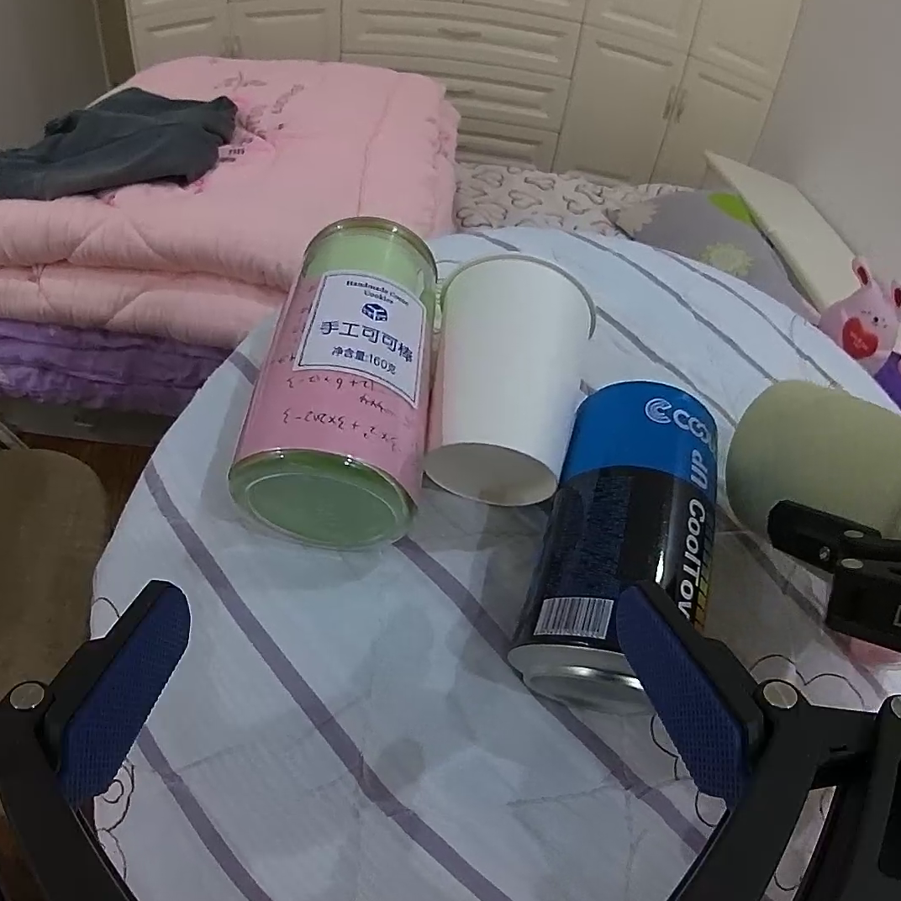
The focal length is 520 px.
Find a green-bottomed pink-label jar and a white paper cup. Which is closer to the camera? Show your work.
Green-bottomed pink-label jar: pixel (329, 454), depth ≈ 15.4 cm
White paper cup: pixel (520, 321), depth ≈ 19.3 cm
Comparison: 15.4 < 19.3
Closer: green-bottomed pink-label jar
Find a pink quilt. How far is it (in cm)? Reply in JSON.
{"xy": [198, 260], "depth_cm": 63.9}
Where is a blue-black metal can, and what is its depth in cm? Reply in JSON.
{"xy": [632, 511], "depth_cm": 15.1}
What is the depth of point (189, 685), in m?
0.16
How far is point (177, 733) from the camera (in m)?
0.15
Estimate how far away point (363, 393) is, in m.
0.17
